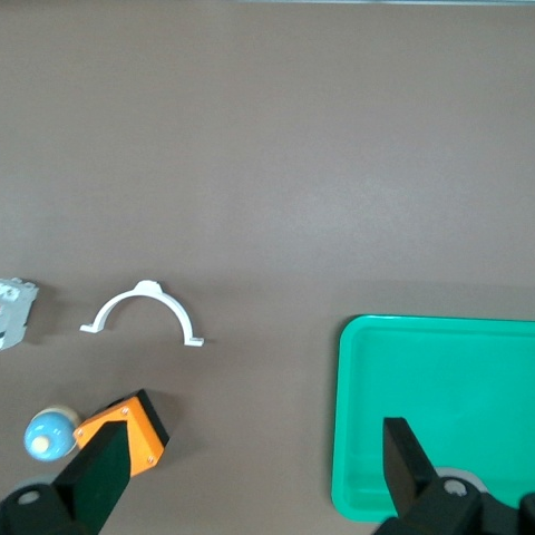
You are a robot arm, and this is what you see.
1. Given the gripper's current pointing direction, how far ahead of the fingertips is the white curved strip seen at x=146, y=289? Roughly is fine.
Approximately 38 centimeters.
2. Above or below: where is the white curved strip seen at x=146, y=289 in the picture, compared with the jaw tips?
Above.
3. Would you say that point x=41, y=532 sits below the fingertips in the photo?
Yes.
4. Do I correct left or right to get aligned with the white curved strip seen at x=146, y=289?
Left.
